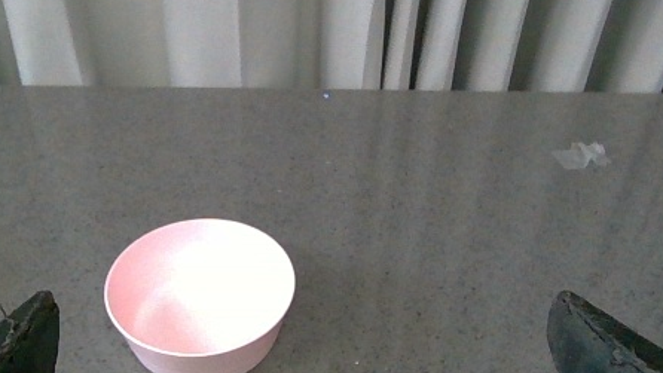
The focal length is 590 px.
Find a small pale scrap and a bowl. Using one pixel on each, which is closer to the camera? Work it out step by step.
Small pale scrap: pixel (573, 159), depth ≈ 57.4 cm
Bowl: pixel (199, 293), depth ≈ 42.3 cm
Depths: 42.3 < 57.4
Closer: bowl
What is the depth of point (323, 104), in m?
0.666
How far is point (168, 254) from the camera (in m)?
0.426
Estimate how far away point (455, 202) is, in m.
0.514
